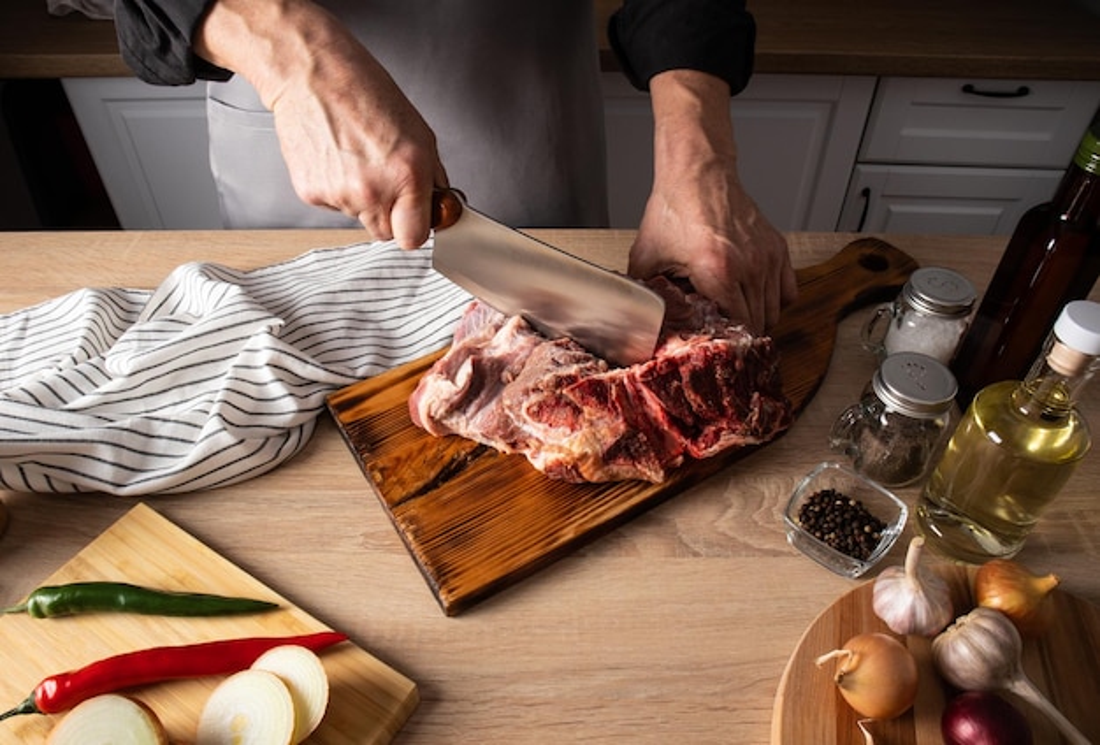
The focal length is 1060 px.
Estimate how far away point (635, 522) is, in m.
0.720
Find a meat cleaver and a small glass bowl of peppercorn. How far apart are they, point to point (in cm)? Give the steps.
Meat cleaver: pixel (545, 283), depth ≈ 74.9 cm
Small glass bowl of peppercorn: pixel (844, 519), depth ≈ 69.0 cm
Gap in the image plane ≈ 25.1 cm
Depth gap = 74.9 - 69.0 = 5.9 cm
Total distance = √(gap in the image plane² + depth gap²) = √(25.1² + 5.9²) = 25.8 cm
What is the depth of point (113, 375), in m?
0.769
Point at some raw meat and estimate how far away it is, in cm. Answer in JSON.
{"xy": [607, 401], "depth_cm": 72.7}
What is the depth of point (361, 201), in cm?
71.0
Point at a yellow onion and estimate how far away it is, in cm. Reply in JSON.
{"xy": [875, 675], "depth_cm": 57.9}
